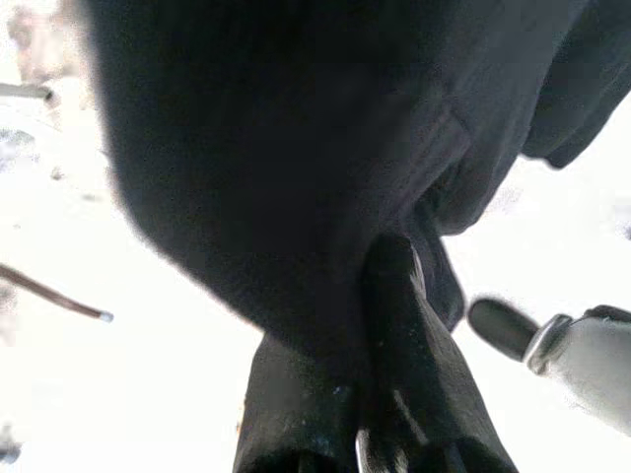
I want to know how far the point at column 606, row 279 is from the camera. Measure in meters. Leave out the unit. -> 0.609
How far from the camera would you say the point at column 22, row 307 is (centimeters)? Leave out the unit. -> 95.7
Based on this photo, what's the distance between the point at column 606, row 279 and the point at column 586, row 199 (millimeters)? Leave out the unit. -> 128
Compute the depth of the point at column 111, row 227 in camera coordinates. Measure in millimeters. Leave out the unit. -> 881
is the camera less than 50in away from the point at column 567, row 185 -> Yes
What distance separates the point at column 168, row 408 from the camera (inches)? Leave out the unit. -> 31.8
